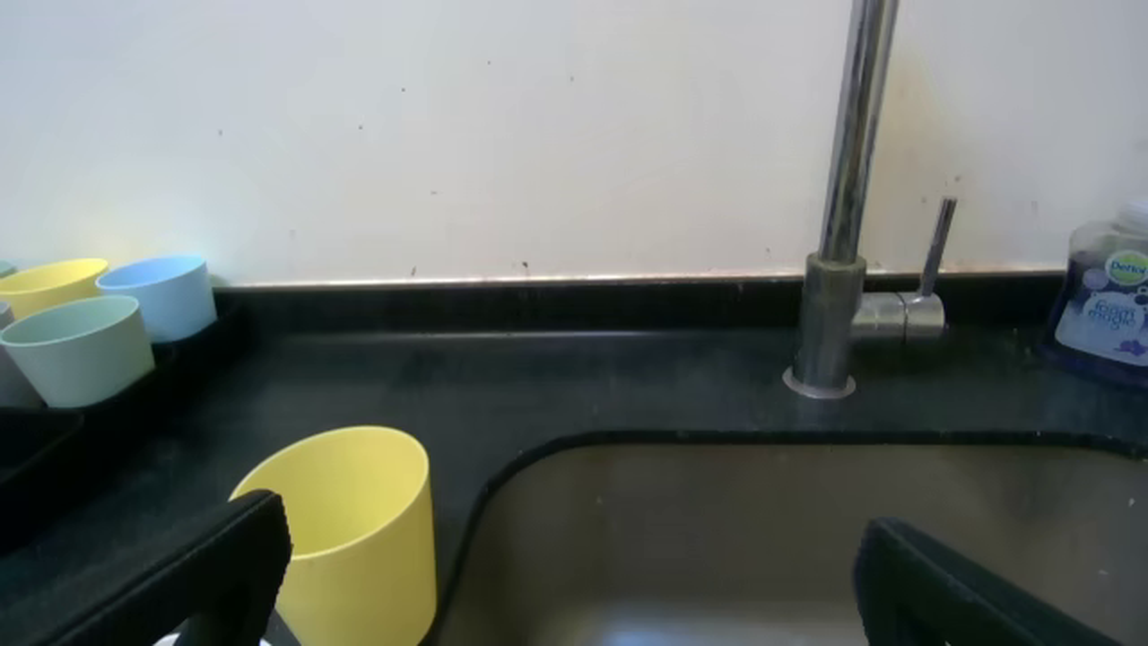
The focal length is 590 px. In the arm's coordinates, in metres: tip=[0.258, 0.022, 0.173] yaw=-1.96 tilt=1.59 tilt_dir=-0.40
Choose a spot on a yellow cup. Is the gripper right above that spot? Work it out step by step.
Yellow cup: at (341, 521)
Spot straight below the gripper: below the picture
Gap right in the picture ≈ -0.117 m
Gap up in the picture ≈ 0.123 m
Picture right, in the arm's axes = (cos(yaw), sin(yaw)) = (cos(-1.96), sin(-1.96)) = (-0.379, -0.925)
Picture up, in the arm's axes = (-sin(yaw), cos(yaw)) = (0.925, -0.379)
Move = gap right · picture right + gap up · picture up = -0.117 · (-0.379, -0.925) + 0.123 · (0.925, -0.379) = (0.158, 0.062) m
Target = tip + move = (0.258, 0.022) + (0.158, 0.062) = (0.416, 0.084) m
Length of the move = √(0.158² + 0.062²) = 0.170 m
Lined up (within 0.02 m)? 0.170 ≥ 0.02, so no
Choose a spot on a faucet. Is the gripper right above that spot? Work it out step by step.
Faucet: at (852, 198)
Spot straight below the gripper: below the picture
Gap right in the picture ≈ 0.169 m
Gap up in the picture ≈ 0.295 m
Picture right, in the arm's axes = (cos(yaw), sin(yaw)) = (cos(-1.96), sin(-1.96)) = (-0.379, -0.925)
Picture up, in the arm's axes = (-sin(yaw), cos(yaw)) = (0.925, -0.379)
Move = gap right · picture right + gap up · picture up = 0.169 · (-0.379, -0.925) + 0.295 · (0.925, -0.379) = (0.209, -0.268) m
Target = tip + move = (0.258, 0.022) + (0.209, -0.268) = (0.467, -0.246) m
Length of the move = √(0.209² + (-0.268)²) = 0.340 m
Lined up (within 0.02 m)? 0.340 ≥ 0.02, so no
